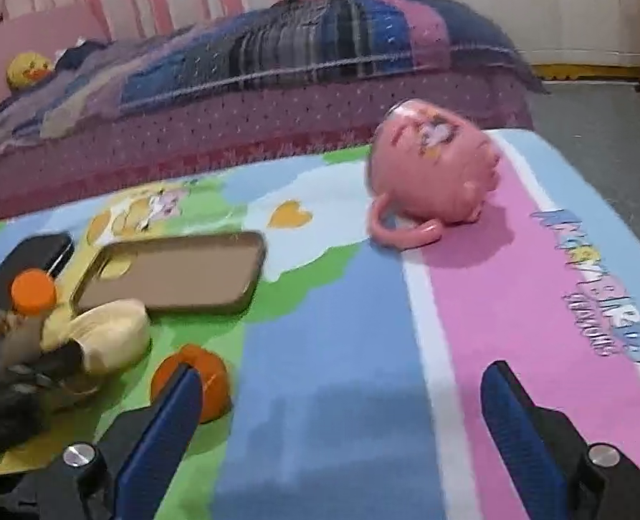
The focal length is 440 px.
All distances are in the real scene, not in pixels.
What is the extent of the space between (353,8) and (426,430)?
48.83 inches

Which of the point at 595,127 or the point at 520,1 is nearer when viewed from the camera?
the point at 595,127

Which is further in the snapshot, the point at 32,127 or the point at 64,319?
the point at 32,127

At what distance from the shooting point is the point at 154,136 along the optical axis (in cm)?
105.9

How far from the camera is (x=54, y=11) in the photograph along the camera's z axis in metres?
2.178

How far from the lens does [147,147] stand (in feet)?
3.544

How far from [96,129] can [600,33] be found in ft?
8.263

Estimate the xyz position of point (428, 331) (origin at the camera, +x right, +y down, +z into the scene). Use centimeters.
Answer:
(5.6, 3.8, 22.4)

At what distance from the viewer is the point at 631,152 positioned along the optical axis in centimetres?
131.8

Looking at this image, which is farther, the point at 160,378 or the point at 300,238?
the point at 300,238

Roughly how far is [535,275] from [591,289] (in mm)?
35

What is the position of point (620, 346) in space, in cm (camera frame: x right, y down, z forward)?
(15.0, 4.5, 18.2)

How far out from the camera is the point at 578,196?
29.2 cm

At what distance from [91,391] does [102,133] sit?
3.426 ft

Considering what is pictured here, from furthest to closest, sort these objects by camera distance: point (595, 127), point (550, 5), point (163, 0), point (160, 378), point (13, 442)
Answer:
1. point (163, 0)
2. point (550, 5)
3. point (595, 127)
4. point (160, 378)
5. point (13, 442)

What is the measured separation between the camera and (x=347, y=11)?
1.087 meters

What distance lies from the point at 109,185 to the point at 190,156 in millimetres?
286

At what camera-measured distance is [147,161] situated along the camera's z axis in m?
1.103

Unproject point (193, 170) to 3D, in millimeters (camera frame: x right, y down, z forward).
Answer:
(-333, -233, 1107)

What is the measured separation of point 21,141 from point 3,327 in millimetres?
1195

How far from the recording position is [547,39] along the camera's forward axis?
197.3 centimetres

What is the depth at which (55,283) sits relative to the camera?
335 mm

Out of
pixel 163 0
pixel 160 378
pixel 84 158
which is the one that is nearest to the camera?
pixel 160 378
